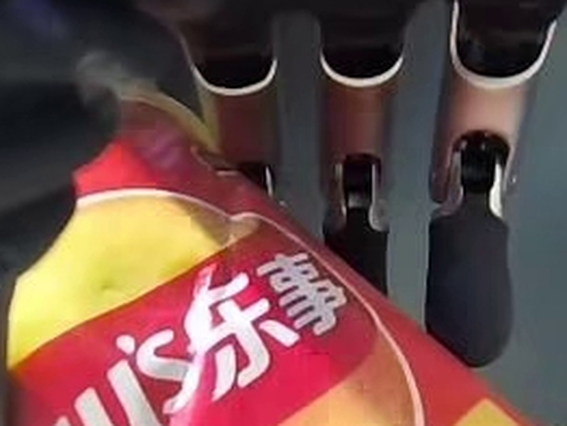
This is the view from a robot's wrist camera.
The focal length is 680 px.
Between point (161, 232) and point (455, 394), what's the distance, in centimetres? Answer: about 4.5 centimetres
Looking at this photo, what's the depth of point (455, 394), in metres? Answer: about 0.082 metres
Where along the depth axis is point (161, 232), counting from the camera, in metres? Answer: about 0.094 metres
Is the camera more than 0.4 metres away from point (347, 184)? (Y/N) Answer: N
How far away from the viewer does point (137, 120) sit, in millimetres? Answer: about 107 millimetres
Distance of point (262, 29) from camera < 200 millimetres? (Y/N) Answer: Y
